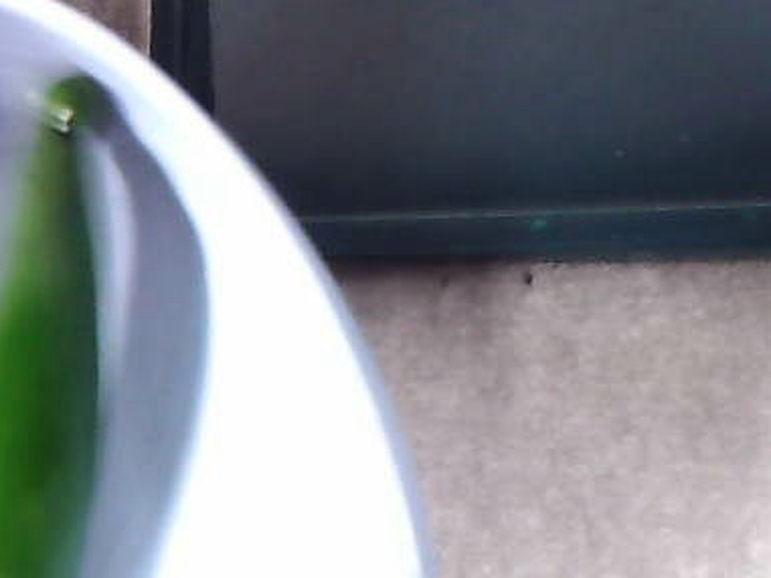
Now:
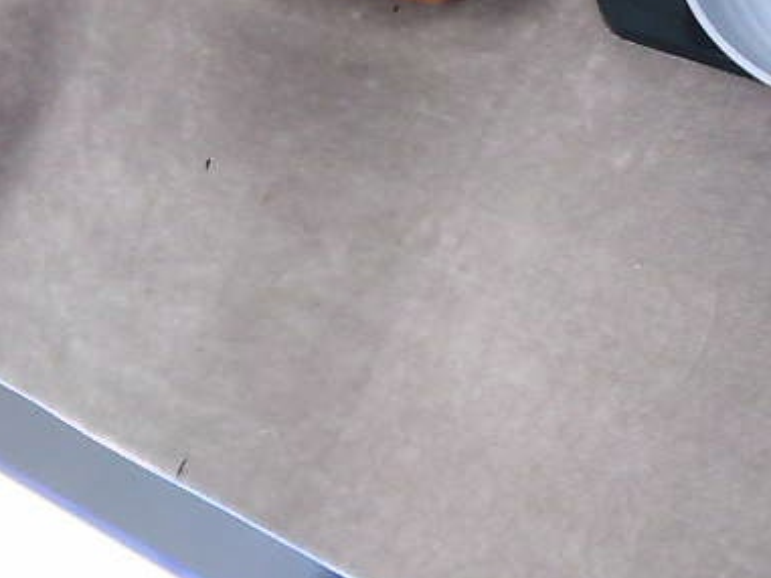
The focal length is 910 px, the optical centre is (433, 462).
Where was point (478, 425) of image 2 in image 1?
out of view
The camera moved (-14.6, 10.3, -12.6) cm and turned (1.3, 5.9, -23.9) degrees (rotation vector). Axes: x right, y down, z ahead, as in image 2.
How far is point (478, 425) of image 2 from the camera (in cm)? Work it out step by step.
In image 1: out of view, so can't triangulate
Estimated depth ≈ 40.2 cm
